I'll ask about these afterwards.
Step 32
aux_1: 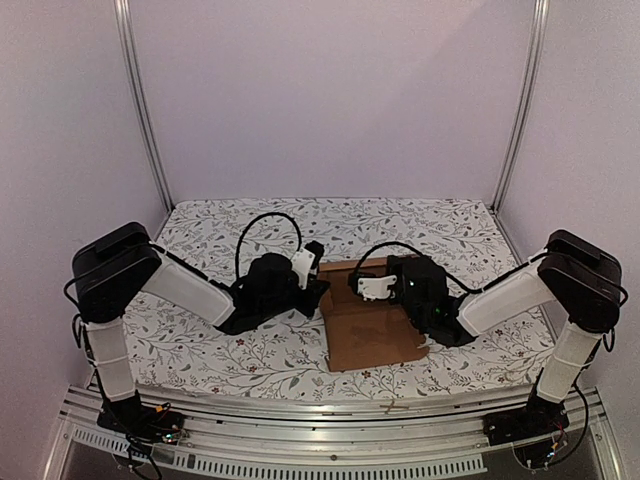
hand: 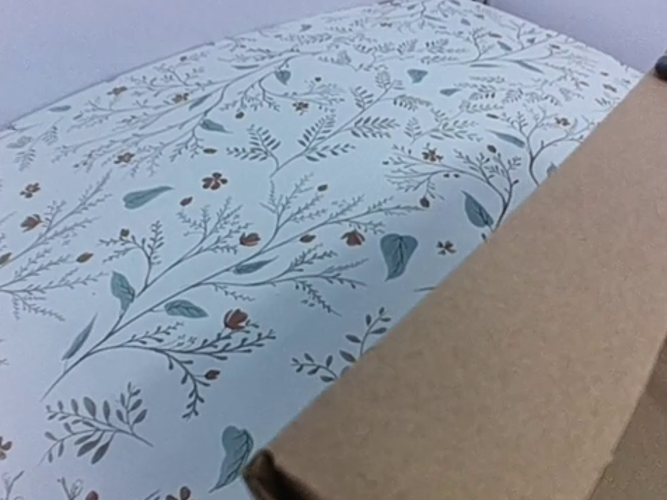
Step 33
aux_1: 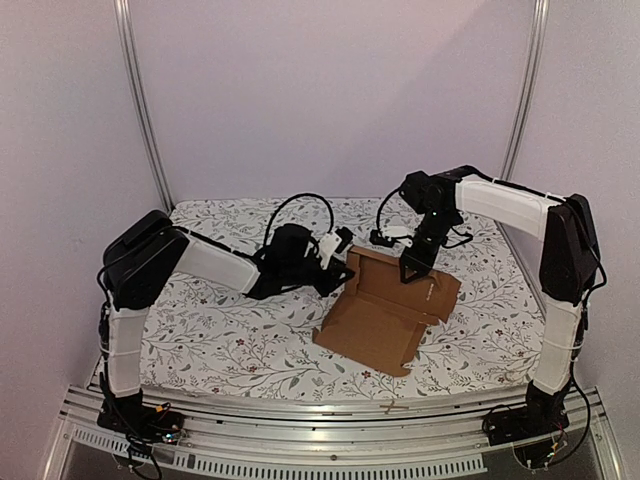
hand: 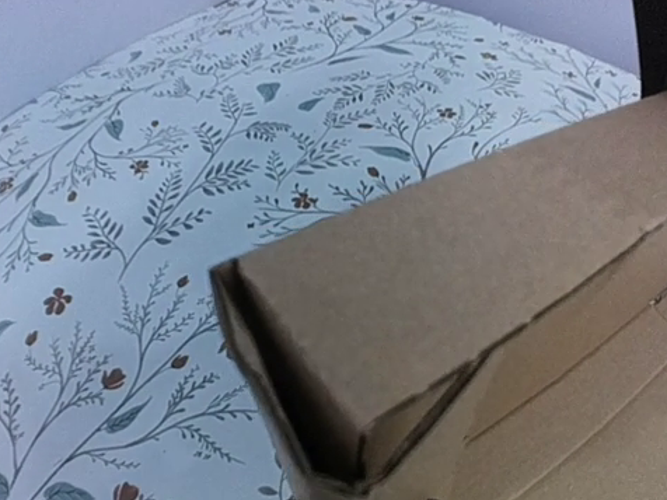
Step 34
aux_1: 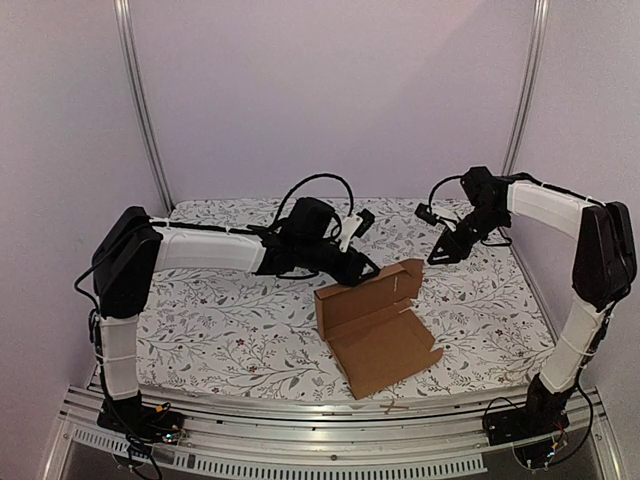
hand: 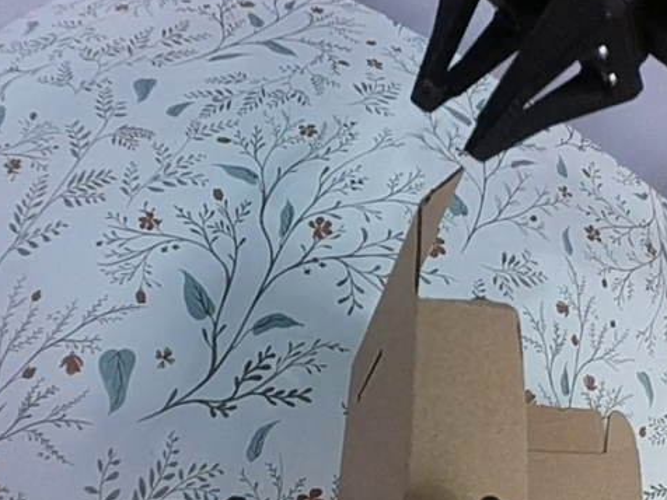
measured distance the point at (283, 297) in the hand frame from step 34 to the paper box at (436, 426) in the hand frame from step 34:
171 mm
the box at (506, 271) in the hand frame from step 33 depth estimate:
54 mm
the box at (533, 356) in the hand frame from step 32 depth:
55 mm
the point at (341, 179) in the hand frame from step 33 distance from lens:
275 mm
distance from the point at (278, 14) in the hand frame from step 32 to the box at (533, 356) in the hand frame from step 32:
533 mm
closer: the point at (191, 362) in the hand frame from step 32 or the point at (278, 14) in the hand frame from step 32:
The point at (191, 362) in the hand frame from step 32
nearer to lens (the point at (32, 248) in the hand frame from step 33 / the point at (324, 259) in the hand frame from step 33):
The point at (324, 259) in the hand frame from step 33
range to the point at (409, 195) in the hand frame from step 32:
282 mm
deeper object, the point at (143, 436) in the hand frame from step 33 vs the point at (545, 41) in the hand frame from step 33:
The point at (545, 41) in the hand frame from step 33
